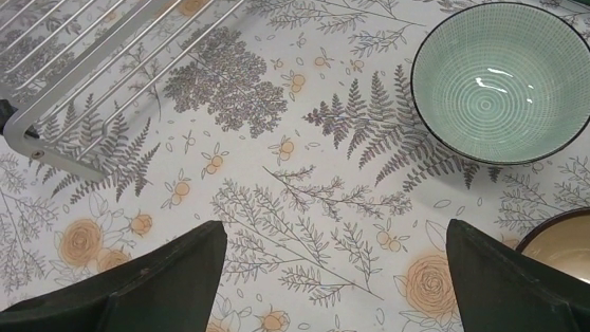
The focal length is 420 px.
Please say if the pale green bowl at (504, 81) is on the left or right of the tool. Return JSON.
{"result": "right"}
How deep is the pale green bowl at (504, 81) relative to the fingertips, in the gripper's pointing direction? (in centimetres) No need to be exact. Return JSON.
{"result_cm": 16}
